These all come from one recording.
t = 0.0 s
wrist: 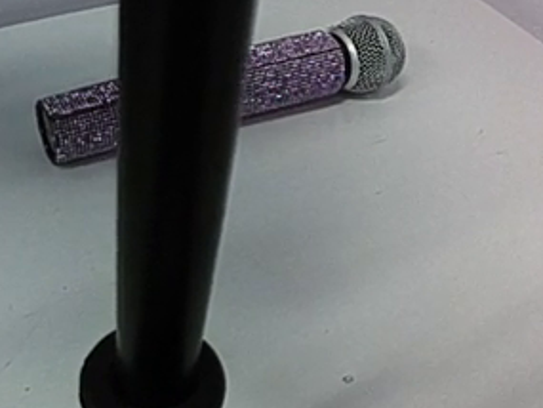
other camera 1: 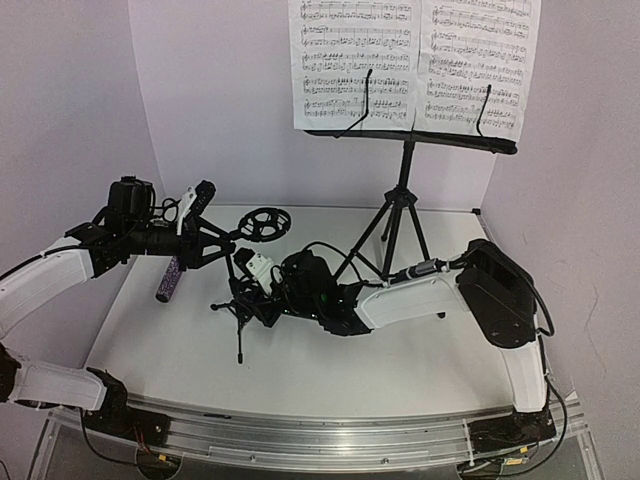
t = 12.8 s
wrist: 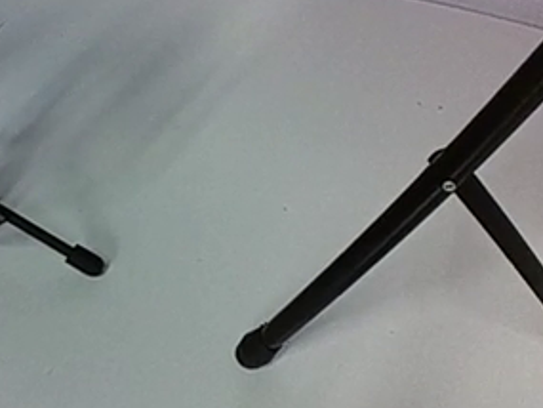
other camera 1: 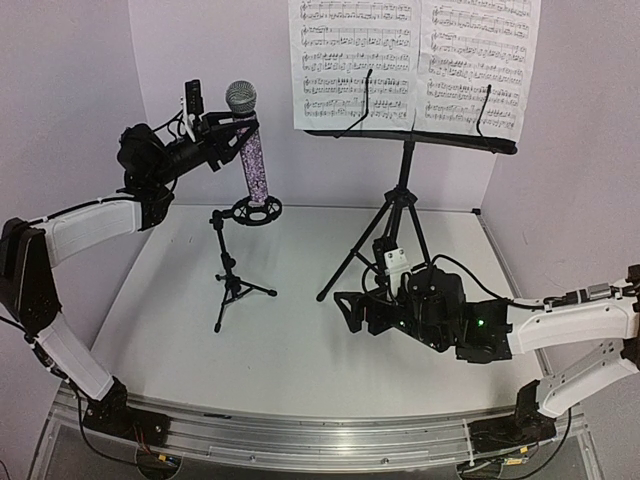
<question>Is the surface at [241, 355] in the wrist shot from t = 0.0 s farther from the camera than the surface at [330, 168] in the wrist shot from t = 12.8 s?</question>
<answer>no</answer>
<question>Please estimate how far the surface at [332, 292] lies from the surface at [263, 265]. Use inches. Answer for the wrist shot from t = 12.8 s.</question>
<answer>4.2 inches</answer>
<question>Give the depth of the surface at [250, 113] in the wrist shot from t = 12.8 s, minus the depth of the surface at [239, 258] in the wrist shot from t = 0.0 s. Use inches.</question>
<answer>6.7 inches</answer>
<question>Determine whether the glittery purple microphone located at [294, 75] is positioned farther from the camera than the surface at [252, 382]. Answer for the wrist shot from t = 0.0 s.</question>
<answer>yes</answer>
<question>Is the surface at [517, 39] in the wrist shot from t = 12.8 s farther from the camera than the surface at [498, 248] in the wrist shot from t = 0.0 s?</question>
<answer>yes</answer>
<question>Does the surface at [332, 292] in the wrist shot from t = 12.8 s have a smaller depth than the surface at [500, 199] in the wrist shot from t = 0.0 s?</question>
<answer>yes</answer>
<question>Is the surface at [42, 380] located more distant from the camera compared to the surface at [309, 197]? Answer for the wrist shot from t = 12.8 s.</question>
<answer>no</answer>
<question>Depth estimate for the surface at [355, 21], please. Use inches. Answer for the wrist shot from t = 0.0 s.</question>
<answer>16.1 inches</answer>
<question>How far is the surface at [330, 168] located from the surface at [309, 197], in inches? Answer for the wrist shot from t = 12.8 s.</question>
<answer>1.2 inches</answer>
